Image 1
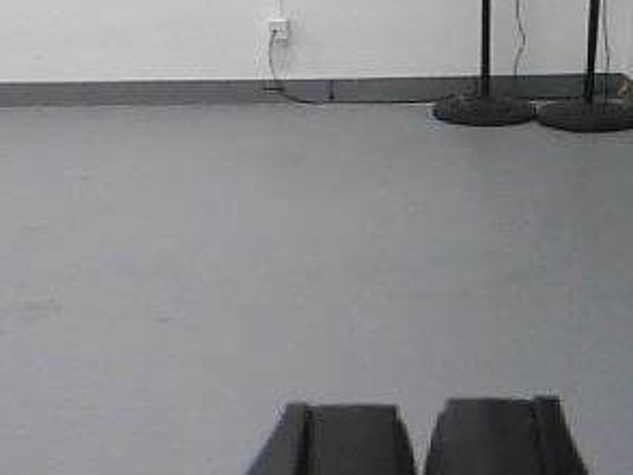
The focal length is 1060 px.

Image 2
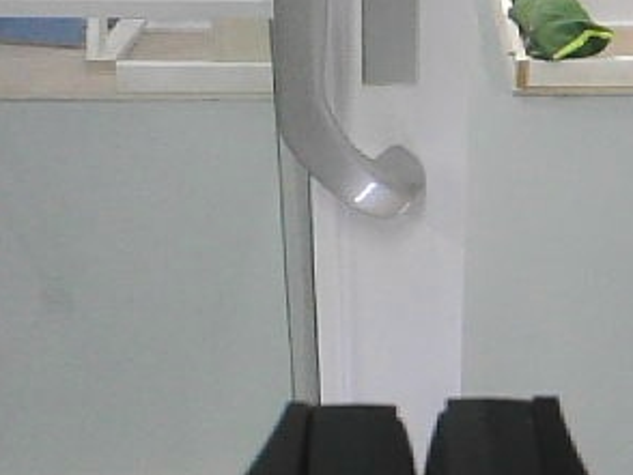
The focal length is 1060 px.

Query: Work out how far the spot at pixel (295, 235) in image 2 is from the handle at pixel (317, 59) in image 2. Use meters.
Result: 0.10 m.
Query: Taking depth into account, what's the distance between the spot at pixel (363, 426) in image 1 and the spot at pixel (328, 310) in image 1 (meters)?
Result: 2.28 m.
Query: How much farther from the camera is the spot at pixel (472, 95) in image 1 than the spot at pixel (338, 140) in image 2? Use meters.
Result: 3.73 m.
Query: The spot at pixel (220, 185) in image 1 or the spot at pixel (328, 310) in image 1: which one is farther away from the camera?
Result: The spot at pixel (220, 185) in image 1.
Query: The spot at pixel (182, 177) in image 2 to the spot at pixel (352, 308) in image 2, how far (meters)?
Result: 0.11 m.
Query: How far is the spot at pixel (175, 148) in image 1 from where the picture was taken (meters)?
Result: 3.70 m.
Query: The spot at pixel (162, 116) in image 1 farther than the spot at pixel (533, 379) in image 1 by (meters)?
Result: 2.10 m.
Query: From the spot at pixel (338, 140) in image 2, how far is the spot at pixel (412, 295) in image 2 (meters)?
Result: 0.10 m.
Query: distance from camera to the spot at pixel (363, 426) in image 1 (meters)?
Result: 0.12 m.
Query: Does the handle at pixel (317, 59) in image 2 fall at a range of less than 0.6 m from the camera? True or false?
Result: True.
